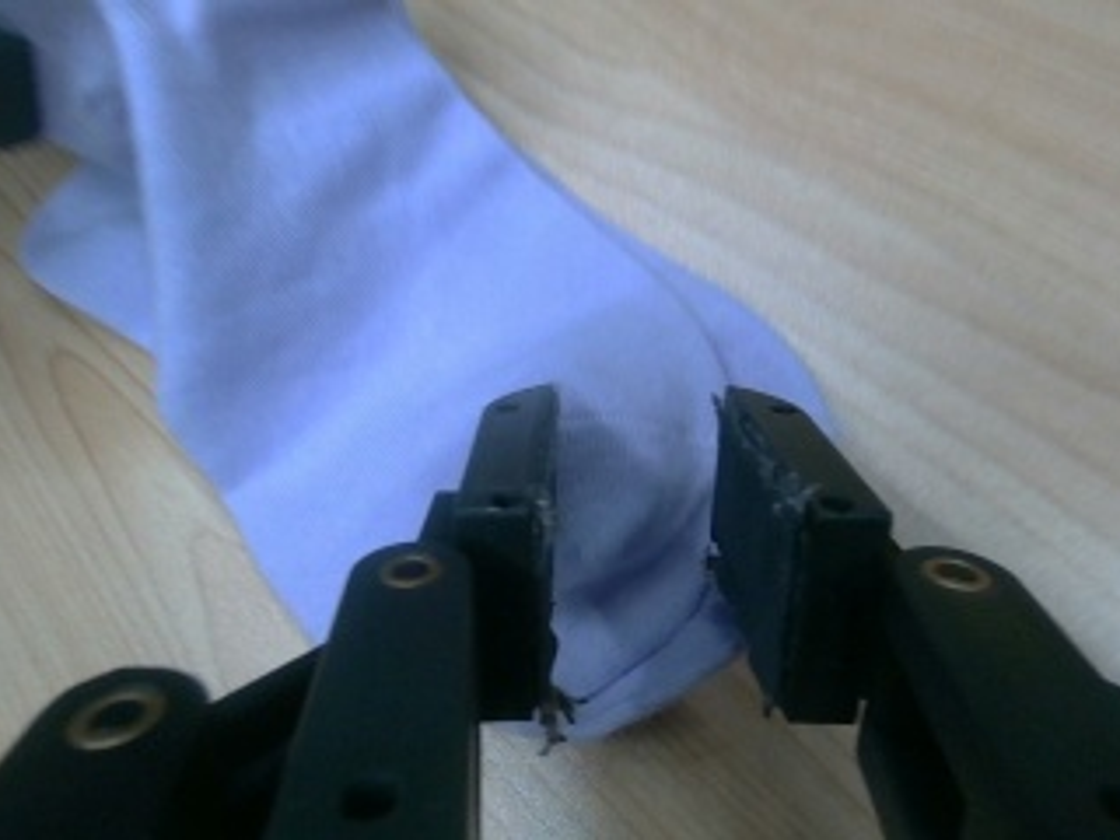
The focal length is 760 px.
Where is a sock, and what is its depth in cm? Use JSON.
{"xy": [302, 225], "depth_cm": 14.3}
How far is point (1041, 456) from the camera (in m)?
0.120
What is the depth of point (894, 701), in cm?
6.7
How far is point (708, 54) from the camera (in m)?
0.161
